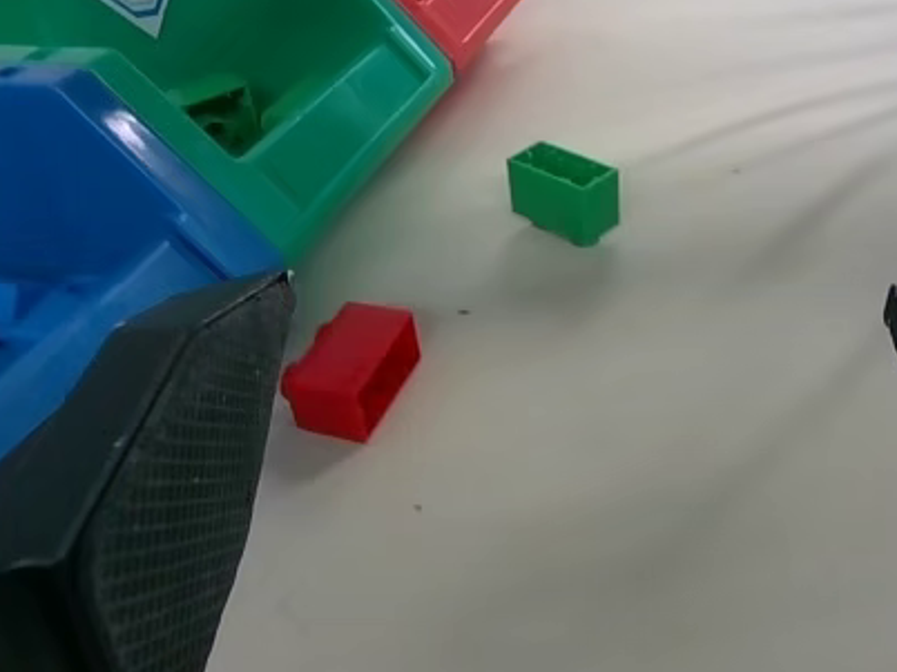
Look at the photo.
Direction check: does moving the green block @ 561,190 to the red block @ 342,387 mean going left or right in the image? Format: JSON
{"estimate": "left"}

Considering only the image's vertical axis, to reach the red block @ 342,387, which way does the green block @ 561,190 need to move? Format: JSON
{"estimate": "down"}

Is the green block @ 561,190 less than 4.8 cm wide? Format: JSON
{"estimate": true}

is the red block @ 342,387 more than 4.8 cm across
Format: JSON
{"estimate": false}

